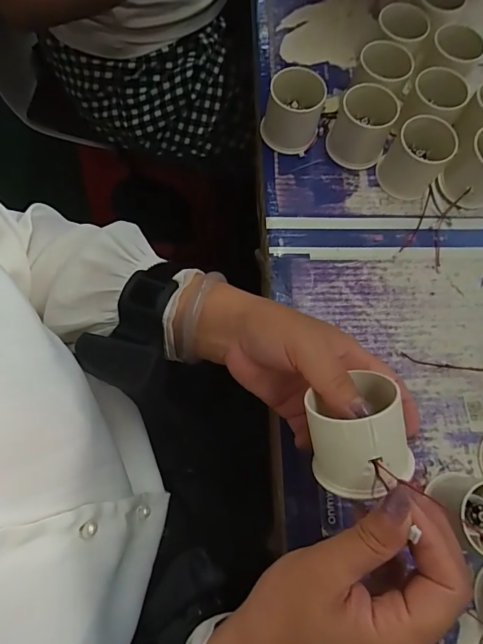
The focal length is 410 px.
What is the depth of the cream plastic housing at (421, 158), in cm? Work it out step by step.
Edge pixels: (442, 119), (390, 196)
Actual size ≈ 8.5 cm
Apparent size = √((442 - 390)² + (196 - 119)²) = 93 px
Distance = focal length × actual size / apparent size = 410 × 8.5 / 93 = 37.5 cm
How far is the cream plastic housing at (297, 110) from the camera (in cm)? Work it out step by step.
Edge pixels: (304, 67), (282, 154)
Actual size ≈ 8.4 cm
Apparent size = √((304 - 282)² + (154 - 67)²) = 90 px
Distance = focal length × actual size / apparent size = 410 × 8.4 / 90 = 38.3 cm
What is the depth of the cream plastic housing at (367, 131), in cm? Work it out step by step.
Edge pixels: (379, 85), (342, 167)
Actual size ≈ 8.5 cm
Apparent size = √((379 - 342)² + (167 - 85)²) = 90 px
Distance = focal length × actual size / apparent size = 410 × 8.5 / 90 = 38.7 cm
